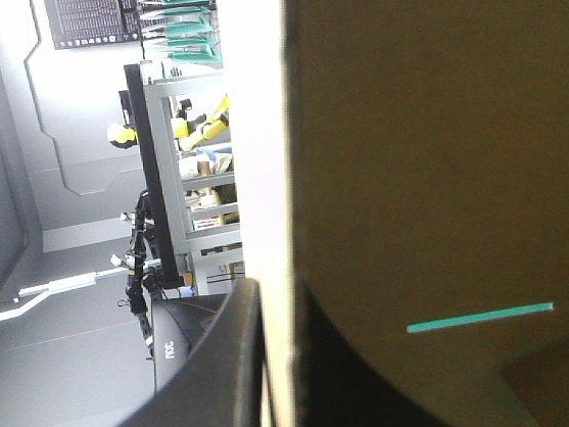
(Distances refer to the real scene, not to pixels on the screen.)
How distant is pixel (33, 177) from pixel (25, 404)? Reply in plain English.
The direct distance between pixel (25, 404) and pixel (33, 177) works out to 1.78 meters.

Along the viewing direction, how far away is pixel (25, 404)? Reply in plain English.
The camera sees pixel (25, 404) at a depth of 3.29 meters.

Say the depth of pixel (67, 315). Reply in plain English.
The range from the camera to pixel (67, 315) is 3.93 meters.

Say the depth of pixel (33, 177). Reply in plain English.
From the lens, pixel (33, 177) is about 4.13 meters away.

